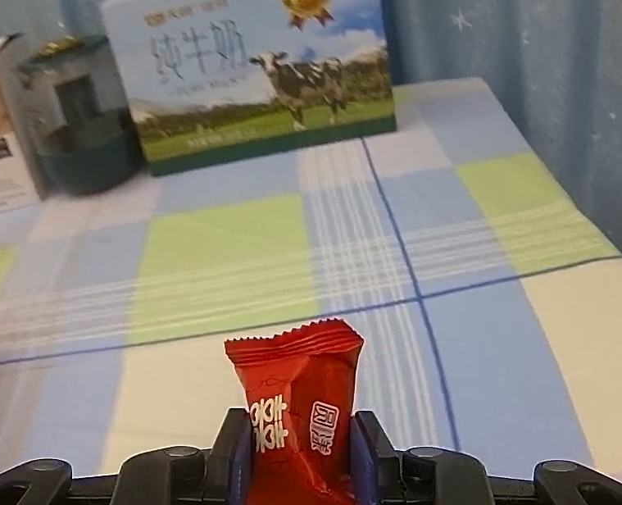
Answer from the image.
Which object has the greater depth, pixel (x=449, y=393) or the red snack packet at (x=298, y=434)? pixel (x=449, y=393)
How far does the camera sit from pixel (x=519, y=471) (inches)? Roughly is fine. 12
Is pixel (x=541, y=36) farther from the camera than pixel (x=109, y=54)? Yes
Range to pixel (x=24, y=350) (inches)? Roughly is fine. 18
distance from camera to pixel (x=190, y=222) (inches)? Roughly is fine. 23
